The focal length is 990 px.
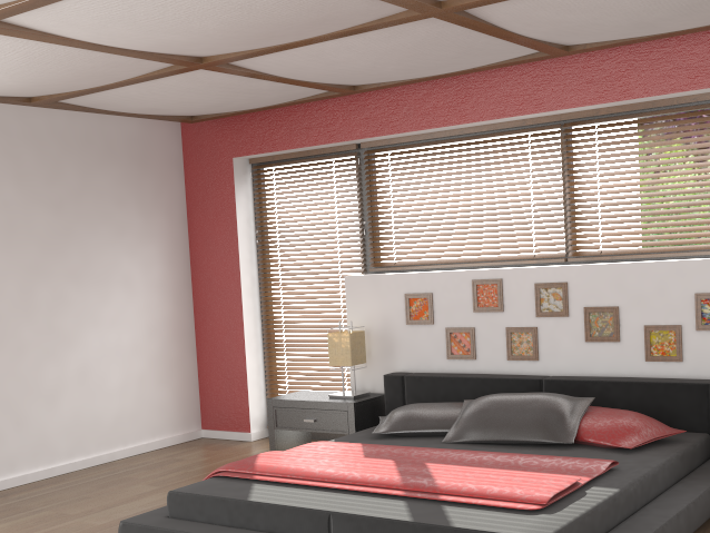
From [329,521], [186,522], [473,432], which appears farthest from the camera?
[473,432]

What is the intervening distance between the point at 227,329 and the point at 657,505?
3899 mm

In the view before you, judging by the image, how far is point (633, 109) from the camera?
577 centimetres

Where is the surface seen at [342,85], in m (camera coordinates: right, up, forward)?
(-0.08, 1.11, 6.17)

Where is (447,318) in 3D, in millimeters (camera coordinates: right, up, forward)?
(580, -329, 6198)

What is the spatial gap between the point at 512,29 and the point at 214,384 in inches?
149

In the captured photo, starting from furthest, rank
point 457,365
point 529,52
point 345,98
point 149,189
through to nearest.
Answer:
1. point 149,189
2. point 345,98
3. point 457,365
4. point 529,52

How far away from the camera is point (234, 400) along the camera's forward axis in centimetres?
736

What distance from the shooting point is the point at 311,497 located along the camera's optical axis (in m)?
4.16

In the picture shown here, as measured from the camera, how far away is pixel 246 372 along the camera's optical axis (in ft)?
23.9

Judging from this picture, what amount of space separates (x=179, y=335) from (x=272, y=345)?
713mm

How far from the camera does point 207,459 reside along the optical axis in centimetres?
669

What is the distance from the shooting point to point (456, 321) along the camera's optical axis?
20.2 ft

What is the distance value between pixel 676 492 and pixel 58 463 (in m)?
3.95

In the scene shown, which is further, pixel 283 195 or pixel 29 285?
pixel 283 195

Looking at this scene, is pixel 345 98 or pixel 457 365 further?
pixel 345 98

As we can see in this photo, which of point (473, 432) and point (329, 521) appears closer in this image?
point (329, 521)

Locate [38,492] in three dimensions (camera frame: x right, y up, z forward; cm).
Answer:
(-194, -139, 591)

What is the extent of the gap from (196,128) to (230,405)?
2.10 meters

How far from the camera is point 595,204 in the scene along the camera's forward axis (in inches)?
234

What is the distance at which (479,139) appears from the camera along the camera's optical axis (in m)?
6.41

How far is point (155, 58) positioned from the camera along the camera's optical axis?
16.1 feet

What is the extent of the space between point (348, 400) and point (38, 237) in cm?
228
